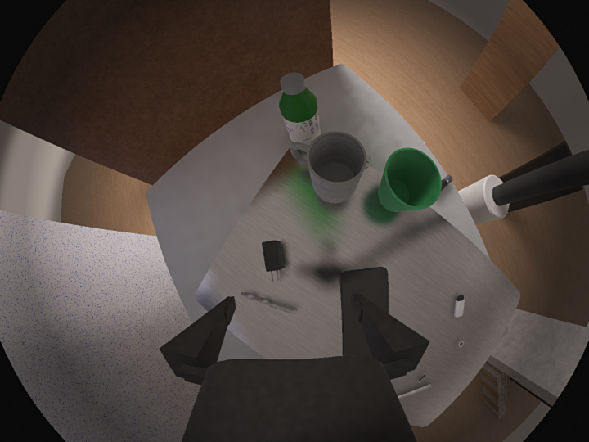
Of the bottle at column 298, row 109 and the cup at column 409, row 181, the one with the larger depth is the cup.
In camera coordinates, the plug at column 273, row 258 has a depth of 28.0 cm.
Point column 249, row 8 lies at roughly 18.9 cm from the camera.
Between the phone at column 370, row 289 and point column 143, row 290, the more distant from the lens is point column 143, row 290.
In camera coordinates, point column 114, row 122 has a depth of 23.3 cm.
